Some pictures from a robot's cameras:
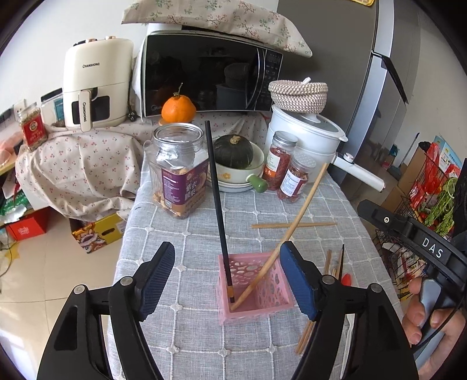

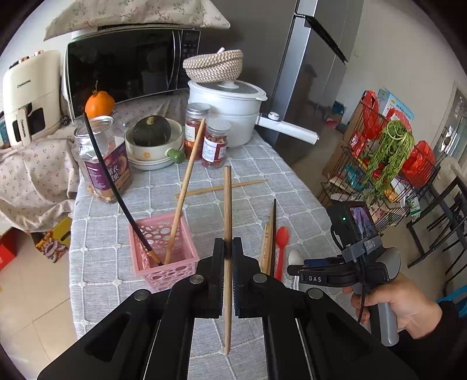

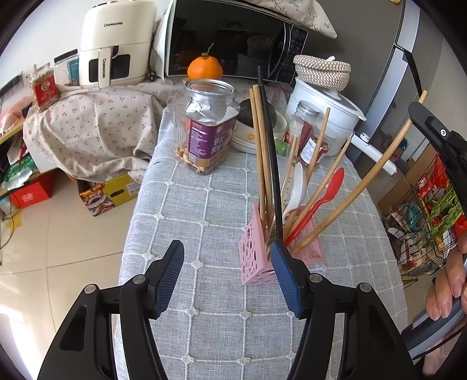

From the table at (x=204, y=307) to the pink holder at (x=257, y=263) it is 10.2 centimetres.
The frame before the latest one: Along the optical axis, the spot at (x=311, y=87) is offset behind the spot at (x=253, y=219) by 23.0 centimetres.
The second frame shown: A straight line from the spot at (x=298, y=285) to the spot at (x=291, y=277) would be 2.1 centimetres long.
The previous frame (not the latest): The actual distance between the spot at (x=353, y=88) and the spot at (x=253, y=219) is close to 276.9 centimetres.
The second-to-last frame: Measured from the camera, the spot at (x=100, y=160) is 15.2 centimetres away.
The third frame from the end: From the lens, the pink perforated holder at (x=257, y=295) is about 25.2 centimetres away.
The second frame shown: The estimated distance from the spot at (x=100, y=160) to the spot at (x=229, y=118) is 37.0 centimetres.
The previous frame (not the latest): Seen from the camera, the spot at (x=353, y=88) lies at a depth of 176.7 centimetres.
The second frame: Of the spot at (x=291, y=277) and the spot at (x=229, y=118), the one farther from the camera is the spot at (x=229, y=118).
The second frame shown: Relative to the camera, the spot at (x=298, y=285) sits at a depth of 28.2 centimetres.
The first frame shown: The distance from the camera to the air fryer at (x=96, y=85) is 32.2 centimetres.
